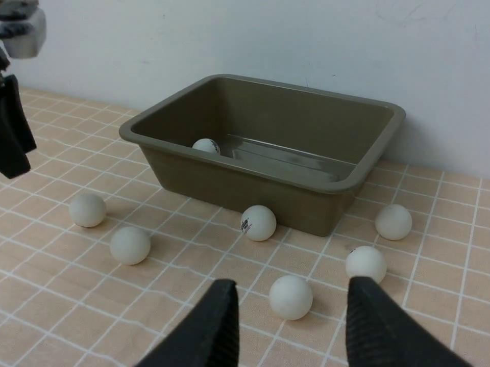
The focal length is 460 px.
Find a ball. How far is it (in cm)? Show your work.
Position in the image: (291, 294)
Endpoints: (274, 282), (306, 313)
Apparent span = √((306 - 274)² + (313 - 282)²) = 45 px
Actual span ≈ 4.0 cm
Depth = focal length × actual span / apparent span = 460 × 4.0 / 45 = 40.9 cm
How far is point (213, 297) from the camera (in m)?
0.104
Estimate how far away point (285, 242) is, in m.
0.524
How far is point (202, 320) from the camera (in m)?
0.093
